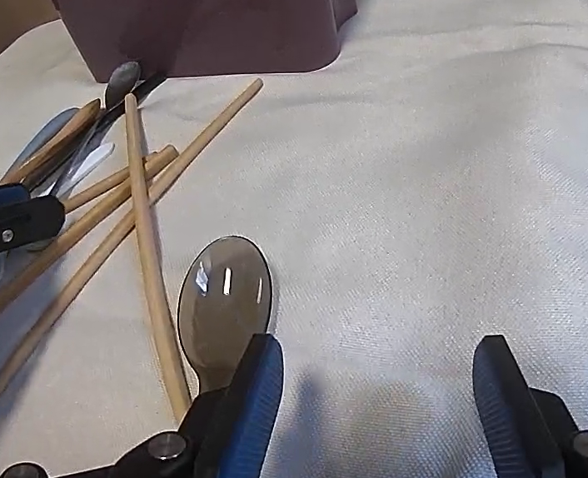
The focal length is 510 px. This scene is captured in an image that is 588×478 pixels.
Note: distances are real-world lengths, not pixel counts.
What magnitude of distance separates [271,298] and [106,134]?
0.162m

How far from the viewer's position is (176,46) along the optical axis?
27.9cm

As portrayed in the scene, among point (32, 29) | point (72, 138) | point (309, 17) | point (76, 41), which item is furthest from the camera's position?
point (32, 29)

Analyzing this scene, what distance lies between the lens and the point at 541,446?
0.250 ft

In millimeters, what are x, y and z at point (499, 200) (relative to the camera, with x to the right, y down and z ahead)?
(74, -14, 174)

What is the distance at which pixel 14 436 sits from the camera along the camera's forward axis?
168mm

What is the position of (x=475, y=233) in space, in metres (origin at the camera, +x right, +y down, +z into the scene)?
(0.062, -0.002, 0.169)

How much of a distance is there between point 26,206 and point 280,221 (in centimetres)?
11.4

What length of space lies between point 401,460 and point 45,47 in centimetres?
45.9

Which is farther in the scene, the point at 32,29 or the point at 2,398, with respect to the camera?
the point at 32,29

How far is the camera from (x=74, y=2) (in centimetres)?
27.4

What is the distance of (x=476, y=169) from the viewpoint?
0.615ft

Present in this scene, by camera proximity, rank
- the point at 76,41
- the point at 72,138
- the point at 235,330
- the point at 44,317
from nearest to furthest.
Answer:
the point at 235,330, the point at 44,317, the point at 72,138, the point at 76,41

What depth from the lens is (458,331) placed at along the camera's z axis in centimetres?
15.0

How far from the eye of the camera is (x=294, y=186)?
0.213m

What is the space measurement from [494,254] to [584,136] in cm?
7.0

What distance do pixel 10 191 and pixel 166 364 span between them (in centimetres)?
12.7

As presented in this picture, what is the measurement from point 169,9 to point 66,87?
0.129 meters

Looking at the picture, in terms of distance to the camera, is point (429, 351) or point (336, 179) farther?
point (336, 179)

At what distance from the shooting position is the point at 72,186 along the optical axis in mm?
254

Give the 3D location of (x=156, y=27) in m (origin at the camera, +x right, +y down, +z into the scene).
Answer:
(-0.083, -0.120, 0.272)

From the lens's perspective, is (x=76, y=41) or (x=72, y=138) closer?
(x=72, y=138)

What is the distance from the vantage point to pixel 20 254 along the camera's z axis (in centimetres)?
23.1
